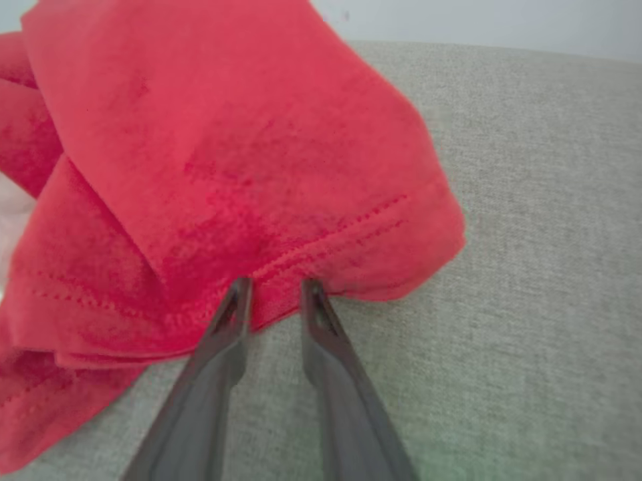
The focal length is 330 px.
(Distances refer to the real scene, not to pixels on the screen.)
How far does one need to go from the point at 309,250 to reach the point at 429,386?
0.176 ft

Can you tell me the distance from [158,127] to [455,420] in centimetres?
12.3

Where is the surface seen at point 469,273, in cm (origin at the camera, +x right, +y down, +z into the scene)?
(5.0, 1.1, 11.7)

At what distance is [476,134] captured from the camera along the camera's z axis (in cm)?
15.5

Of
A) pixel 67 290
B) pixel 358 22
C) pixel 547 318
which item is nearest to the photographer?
pixel 67 290

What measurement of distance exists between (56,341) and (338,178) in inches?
3.55

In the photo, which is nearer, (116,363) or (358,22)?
(116,363)

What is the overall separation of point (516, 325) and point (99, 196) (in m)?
0.136

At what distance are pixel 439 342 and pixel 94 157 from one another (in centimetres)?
12.2

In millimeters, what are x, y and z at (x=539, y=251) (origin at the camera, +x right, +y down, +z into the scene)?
(74, 4, 121)

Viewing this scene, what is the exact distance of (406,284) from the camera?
106 millimetres

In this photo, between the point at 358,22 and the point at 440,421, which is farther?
the point at 358,22

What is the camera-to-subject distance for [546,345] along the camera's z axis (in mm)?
103

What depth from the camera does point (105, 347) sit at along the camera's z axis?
8.8 centimetres

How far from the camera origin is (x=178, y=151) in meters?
0.098

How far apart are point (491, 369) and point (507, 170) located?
82 mm

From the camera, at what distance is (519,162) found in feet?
0.473

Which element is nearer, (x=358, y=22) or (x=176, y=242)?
(x=176, y=242)

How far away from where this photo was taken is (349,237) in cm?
9.5

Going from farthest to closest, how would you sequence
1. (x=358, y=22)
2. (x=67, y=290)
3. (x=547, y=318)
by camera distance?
(x=358, y=22)
(x=547, y=318)
(x=67, y=290)

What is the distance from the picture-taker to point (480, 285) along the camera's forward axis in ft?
0.377

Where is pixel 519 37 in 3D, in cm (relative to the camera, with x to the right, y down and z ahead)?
(23.1, -23.7, 42.4)

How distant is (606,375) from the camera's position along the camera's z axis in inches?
3.85
